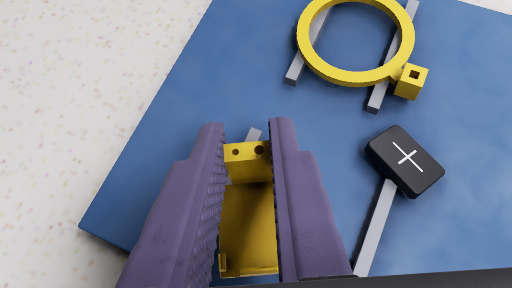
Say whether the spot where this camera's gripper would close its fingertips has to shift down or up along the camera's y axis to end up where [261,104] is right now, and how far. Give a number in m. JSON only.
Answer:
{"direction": "up", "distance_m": 0.026}

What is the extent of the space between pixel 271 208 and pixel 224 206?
0.024 metres

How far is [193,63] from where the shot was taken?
1.007ft

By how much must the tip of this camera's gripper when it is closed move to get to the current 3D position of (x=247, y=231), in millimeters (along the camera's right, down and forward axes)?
(0, 45, 4)

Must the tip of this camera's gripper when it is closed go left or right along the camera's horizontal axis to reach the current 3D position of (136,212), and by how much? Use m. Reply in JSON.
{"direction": "left", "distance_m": 0.072}

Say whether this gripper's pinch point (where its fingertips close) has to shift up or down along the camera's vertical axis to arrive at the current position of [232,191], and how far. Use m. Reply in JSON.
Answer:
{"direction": "down", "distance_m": 0.026}

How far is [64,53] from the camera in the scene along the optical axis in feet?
1.091

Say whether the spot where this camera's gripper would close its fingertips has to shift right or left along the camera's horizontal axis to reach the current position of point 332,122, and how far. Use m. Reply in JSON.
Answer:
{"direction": "right", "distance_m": 0.055}

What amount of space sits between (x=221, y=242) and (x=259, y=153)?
0.161 ft

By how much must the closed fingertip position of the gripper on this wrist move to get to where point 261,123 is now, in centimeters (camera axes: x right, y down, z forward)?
(0.8, -1.3, 7.6)

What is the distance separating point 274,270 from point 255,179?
1.84 inches

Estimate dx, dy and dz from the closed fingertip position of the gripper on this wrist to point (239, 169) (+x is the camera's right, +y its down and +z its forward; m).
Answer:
(-0.004, 0.013, -0.006)

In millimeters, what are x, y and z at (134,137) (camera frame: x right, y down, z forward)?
(-83, -4, 287)

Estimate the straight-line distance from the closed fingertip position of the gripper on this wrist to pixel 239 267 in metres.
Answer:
0.061

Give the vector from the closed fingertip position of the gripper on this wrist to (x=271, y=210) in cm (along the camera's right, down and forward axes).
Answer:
(1.2, 3.5, 0.7)

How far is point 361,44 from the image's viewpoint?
0.997 feet

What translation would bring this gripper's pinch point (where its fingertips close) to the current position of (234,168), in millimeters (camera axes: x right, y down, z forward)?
(-6, 13, -8)

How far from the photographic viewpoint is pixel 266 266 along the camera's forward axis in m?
0.199

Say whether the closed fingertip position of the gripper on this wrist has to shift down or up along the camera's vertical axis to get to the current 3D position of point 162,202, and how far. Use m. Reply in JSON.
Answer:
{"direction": "down", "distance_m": 0.019}

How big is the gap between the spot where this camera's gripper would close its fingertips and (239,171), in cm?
1.5
